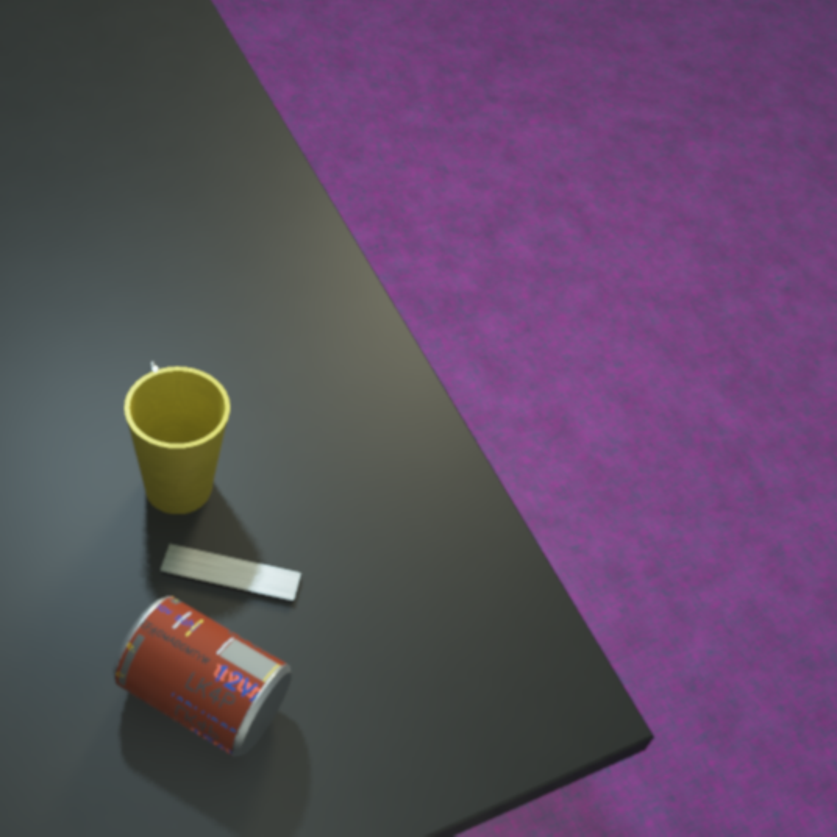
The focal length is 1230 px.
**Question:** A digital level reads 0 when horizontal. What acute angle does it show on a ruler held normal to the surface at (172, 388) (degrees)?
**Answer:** 6 deg.

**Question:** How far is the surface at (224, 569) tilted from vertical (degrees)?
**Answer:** 90 deg.

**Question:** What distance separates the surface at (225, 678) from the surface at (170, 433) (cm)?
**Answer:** 24.8 centimeters.

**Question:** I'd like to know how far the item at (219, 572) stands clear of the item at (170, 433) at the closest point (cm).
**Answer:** 3.2 centimeters.

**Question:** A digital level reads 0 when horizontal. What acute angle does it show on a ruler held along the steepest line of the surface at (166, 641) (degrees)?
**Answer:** 11 deg.

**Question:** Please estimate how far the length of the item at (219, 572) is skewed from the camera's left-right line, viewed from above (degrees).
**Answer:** 10 deg.

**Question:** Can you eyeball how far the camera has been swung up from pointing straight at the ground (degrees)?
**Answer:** 39 deg.

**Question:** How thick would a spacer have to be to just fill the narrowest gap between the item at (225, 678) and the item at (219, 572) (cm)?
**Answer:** 4.8 centimeters.

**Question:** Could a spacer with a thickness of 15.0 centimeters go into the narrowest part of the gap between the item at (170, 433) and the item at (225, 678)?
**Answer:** No.

